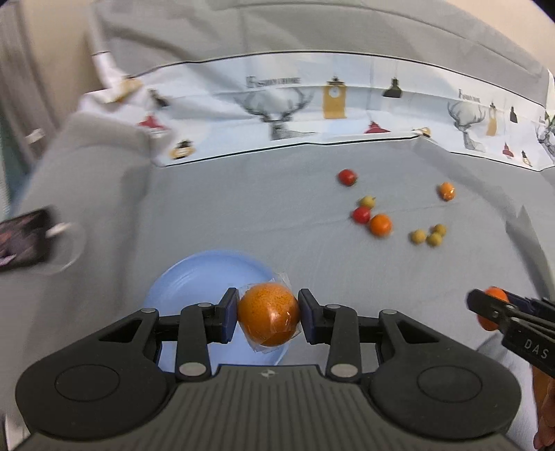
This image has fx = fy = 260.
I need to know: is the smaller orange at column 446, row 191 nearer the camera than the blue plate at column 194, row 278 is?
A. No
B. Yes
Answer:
A
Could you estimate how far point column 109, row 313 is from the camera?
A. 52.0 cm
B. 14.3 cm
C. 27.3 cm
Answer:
C
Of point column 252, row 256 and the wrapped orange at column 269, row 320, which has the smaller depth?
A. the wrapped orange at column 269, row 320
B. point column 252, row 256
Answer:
A
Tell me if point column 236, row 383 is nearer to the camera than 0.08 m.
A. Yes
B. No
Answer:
A
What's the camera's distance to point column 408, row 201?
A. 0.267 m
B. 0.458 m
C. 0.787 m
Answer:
B
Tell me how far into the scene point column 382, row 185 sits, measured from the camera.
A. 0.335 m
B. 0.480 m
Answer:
B
